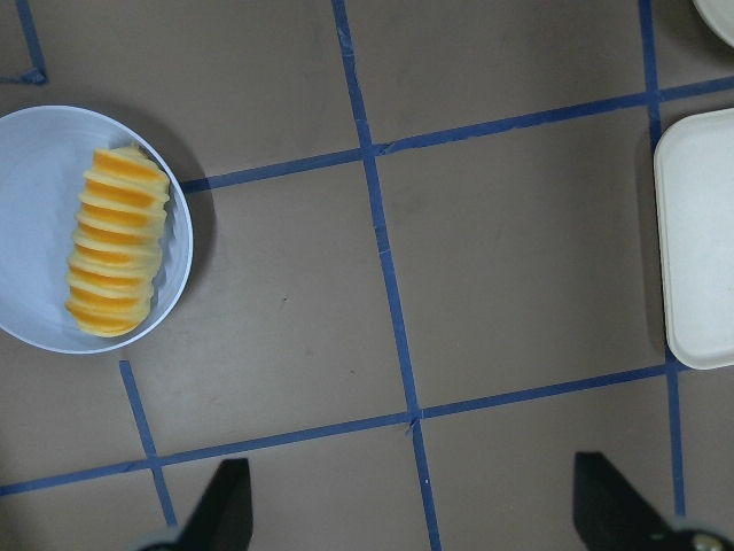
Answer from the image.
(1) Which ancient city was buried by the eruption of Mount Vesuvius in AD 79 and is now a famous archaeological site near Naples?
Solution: The city was Pompeii.
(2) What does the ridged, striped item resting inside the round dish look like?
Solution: It looks like a ridged bread roll, possibly a toy one.
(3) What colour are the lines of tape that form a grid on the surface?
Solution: Blue
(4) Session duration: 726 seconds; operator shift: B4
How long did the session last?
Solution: The session lasted 726 seconds.
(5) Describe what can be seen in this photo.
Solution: A flat surface marked with a taped grid is seen from above, with a round dish holding a ridged item on the left and a pale rectangular tray on the right. Part of another pale object shows in the top right corner, and dark gripper fingers reach in from the bottom edge.
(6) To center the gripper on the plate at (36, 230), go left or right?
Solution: Left!
